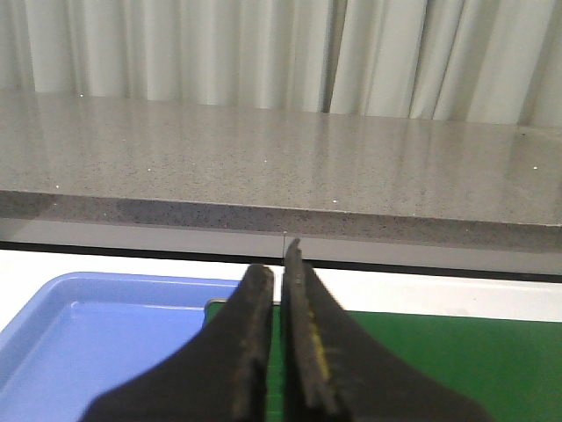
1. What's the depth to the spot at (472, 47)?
Its depth is about 110.6 cm.
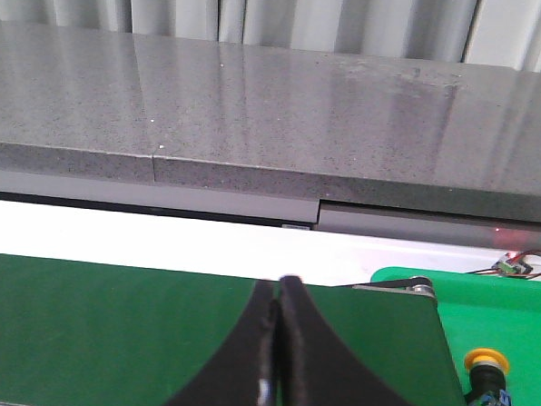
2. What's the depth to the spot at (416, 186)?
Its depth is about 56.1 cm.
